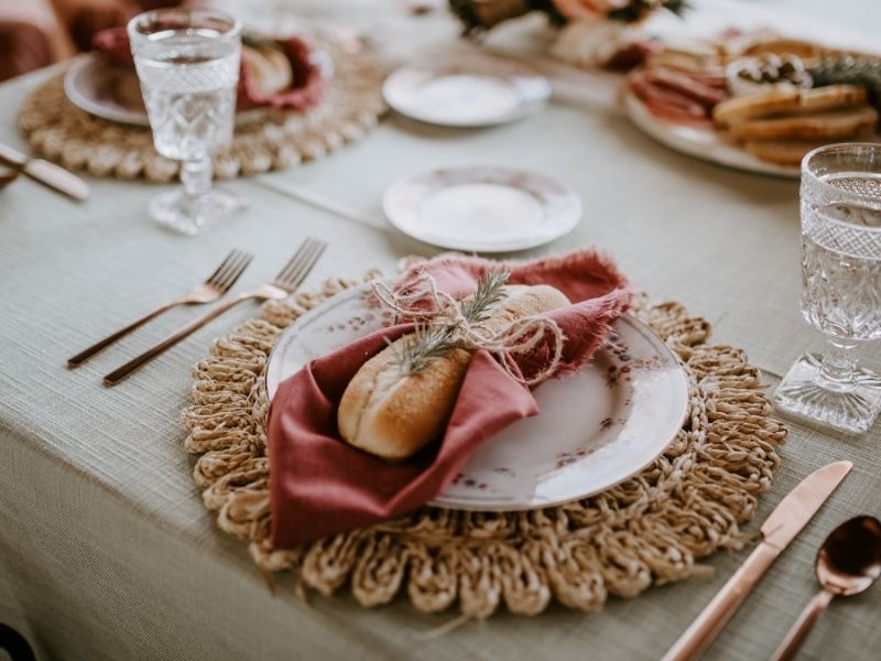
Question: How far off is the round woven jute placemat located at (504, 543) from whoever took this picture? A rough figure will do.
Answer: around 825 millimetres

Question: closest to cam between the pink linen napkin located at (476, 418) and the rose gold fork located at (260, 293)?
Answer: the pink linen napkin

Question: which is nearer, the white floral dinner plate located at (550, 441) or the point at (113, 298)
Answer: the white floral dinner plate located at (550, 441)

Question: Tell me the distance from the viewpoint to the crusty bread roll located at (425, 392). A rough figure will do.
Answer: around 856 millimetres

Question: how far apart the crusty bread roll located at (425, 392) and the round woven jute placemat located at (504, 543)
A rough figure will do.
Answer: around 101 millimetres

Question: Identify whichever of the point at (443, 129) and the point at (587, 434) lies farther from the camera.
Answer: the point at (443, 129)

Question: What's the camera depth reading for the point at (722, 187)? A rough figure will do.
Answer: around 1307 millimetres

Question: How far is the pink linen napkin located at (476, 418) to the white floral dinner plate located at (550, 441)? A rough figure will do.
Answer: around 71 millimetres

